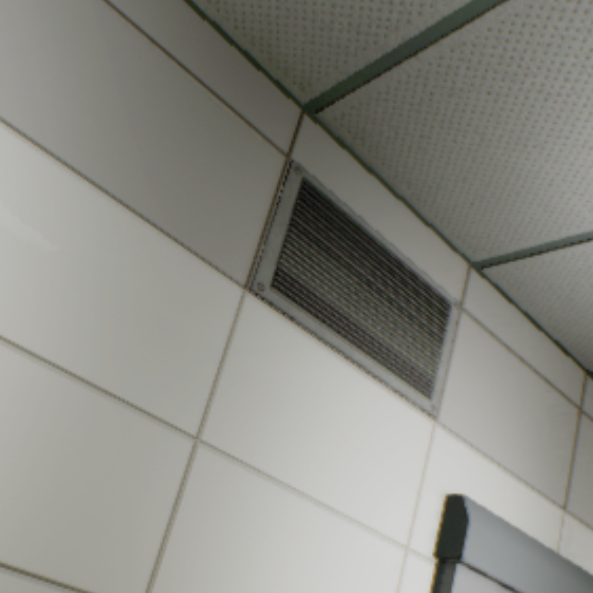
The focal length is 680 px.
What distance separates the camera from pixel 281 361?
2.16 meters

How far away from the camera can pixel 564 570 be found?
288cm

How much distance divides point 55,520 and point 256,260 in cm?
102

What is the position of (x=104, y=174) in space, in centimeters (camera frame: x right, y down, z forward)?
(-53, -32, 184)

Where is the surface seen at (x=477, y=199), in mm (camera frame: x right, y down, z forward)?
(603, -309, 2621)

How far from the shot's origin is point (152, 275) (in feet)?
6.19

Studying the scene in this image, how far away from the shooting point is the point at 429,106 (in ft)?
7.58

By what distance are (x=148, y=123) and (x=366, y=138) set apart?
81 cm

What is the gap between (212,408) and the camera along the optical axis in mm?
1936

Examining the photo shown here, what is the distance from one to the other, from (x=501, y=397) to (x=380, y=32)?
158 centimetres

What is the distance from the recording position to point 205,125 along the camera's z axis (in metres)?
2.13

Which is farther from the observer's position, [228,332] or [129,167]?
[228,332]

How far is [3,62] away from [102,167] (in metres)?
0.34

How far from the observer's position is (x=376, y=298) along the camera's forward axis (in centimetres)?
253

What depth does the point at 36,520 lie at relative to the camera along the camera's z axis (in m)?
1.49

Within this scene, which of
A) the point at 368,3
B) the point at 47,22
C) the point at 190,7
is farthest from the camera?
the point at 190,7

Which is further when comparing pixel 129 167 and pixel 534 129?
pixel 534 129

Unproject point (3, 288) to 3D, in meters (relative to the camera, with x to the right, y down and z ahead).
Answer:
(-0.71, -0.02, 1.57)

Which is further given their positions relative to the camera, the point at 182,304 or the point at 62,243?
the point at 182,304

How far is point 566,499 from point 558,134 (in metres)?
1.74

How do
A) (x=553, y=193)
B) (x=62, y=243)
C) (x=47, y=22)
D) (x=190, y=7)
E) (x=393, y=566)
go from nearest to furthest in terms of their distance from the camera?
(x=62, y=243) < (x=47, y=22) < (x=190, y=7) < (x=393, y=566) < (x=553, y=193)

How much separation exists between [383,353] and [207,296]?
0.77 m

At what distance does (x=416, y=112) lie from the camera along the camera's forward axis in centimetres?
234
